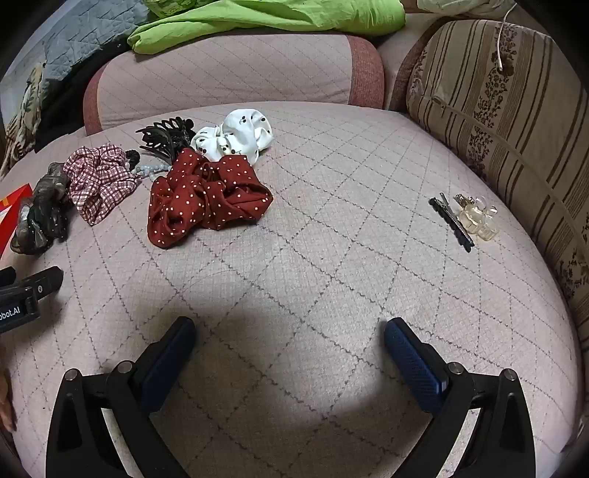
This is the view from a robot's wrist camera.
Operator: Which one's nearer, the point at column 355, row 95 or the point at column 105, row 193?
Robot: the point at column 105, row 193
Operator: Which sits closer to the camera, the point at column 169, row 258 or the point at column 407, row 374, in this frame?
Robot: the point at column 407, row 374
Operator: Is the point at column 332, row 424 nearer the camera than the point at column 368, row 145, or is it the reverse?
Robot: the point at column 332, row 424
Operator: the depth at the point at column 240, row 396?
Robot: roughly 3.4 inches
